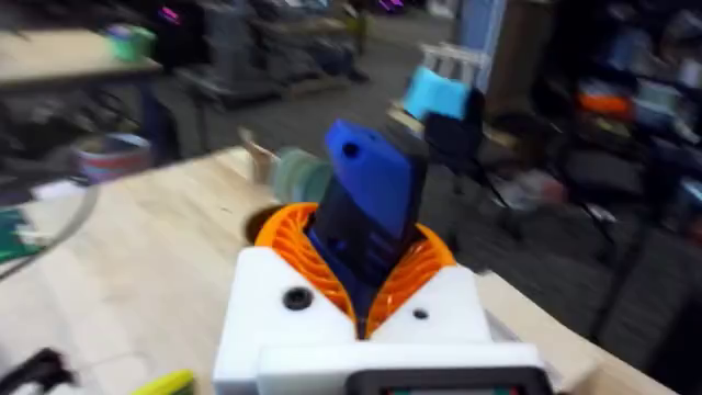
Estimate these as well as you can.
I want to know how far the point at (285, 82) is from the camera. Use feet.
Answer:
12.5ft
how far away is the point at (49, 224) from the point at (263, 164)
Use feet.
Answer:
1.3ft
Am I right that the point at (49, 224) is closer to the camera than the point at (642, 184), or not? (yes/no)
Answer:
yes
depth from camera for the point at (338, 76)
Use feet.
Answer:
14.3ft
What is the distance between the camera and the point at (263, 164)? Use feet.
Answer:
2.9ft
